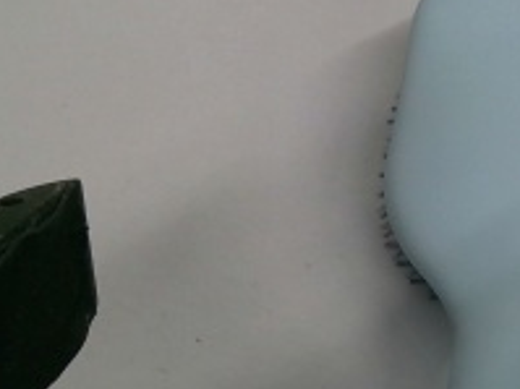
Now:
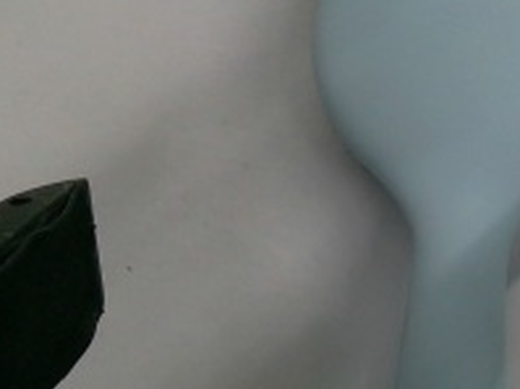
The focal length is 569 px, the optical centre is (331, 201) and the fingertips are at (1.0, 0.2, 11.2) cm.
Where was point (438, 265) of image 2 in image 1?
[476, 356]
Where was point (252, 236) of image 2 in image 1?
[308, 326]
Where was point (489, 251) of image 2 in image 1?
out of view
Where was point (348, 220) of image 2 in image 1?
[394, 325]
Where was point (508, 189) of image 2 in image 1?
out of view
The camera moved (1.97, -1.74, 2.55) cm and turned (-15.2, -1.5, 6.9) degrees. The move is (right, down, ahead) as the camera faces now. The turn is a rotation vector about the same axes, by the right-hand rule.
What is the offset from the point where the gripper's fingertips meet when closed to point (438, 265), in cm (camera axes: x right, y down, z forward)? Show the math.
In image 1: (476, 356)
Lens distortion: small
Without the rotation = (476, 356) rotated by (15.2, 1.5, -6.9) degrees = (495, 183)
Parallax in y = 183 − 265 = -82 px
Pixels from centre = 183 − 201 = -18 px
Depth = (focal length × move down − pixels from centre × move ahead) / parallax = (569 × (-1.74) − (-18) × 2.55) / (-82) = (-990.06 − (-45.9)) / (-82) = -944.16 / (-82) = 11.5 cm
Right of the camera = (x − centre x) × depth / focal length = (438 − 331) × 11.5 / 569 = 2.2 cm
Down from the camera = (y − centre y) × depth / focal length = (265 − 201) × 11.5 / 569 = 1.3 cm
From the fingertips = (right, down, depth) − fingertips = (2.2, 1.3, 11.5) − (1.0, 0.2, 11.2) = (1.2, 1.1, 0.3) cm
Between the fingers? maybe
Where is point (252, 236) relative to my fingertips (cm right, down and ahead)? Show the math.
In image 1: (308, 326)
Lens distortion: small
Without the rotation = (308, 326) rotated by (15.2, 1.5, -6.9) degrees = (329, 174)
Parallax in x = 329 − 252 = 77 px
Pixels from centre = 329 − 331 = -2 px
Depth = (focal length × move right − pixels from centre × move ahead) / parallax = (569 × 1.97 − (-2) × 2.55) / 77 = (1120.93 − (-5.1)) / 77 = 1126.03 / 77 = 14.6 cm
Right of the camera = (x − centre x) × depth / focal length = (252 − 331) × 14.6 / 569 = -2.0 cm
Down from the camera = (y − centre y) × depth / focal length = (236 − 201) × 14.6 / 569 = 0.9 cm
From the fingertips = (right, down, depth) − fingertips = (-2.0, 0.9, 14.6) − (1.0, 0.2, 11.2) = (-3.0, 0.7, 3.4) cm
Between the fingers? no
